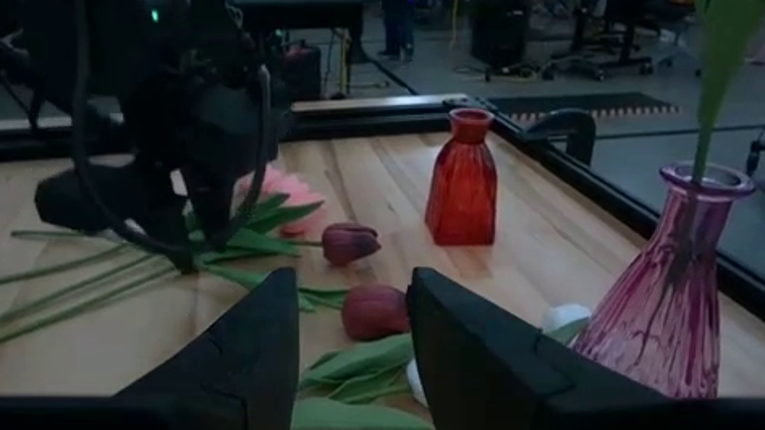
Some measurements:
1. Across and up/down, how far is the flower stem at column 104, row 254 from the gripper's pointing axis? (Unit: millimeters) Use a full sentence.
In the end effector's frame, pointing the fingers straight at the flower stem at column 104, row 254 calls for a shift of 186 millimeters to the left and 147 millimeters down.
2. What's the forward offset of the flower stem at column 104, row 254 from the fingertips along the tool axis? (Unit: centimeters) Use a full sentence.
In the pointing direction, the distance still to close between the jaws and the flower stem at column 104, row 254 is 31 centimeters.
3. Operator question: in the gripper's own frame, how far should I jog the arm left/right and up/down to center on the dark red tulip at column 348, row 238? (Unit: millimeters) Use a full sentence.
To center the dark red tulip at column 348, row 238 on the tool axis, the gripper moves 20 millimeters to the right and 118 millimeters down.
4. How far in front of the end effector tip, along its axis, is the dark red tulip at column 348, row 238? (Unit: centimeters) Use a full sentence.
The forward distance from the fingertips along the approach axis to the dark red tulip at column 348, row 238 is 28 centimeters.
